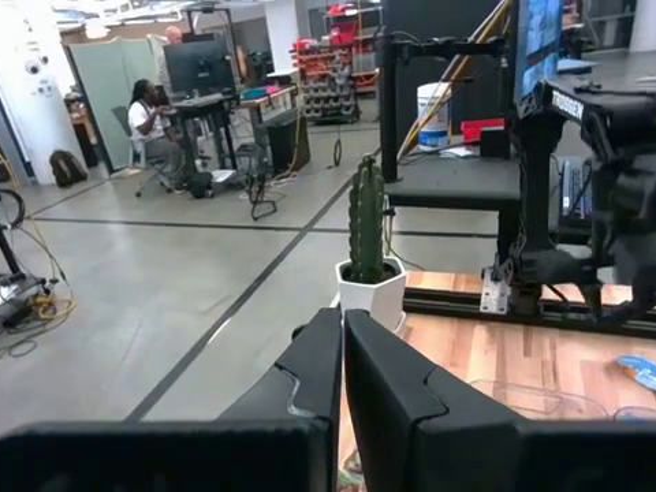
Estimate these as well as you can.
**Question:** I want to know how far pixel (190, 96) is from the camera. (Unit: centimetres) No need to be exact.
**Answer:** 440 centimetres or so.

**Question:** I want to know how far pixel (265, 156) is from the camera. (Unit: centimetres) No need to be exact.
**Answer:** 486 centimetres or so.

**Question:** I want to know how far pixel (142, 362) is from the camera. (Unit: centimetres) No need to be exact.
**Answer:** 228 centimetres or so.

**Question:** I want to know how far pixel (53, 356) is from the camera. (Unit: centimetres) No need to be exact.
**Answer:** 242 centimetres or so.

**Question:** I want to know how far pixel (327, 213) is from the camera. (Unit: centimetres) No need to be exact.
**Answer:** 386 centimetres or so.

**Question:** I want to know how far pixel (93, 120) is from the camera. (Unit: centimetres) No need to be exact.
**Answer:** 513 centimetres or so.

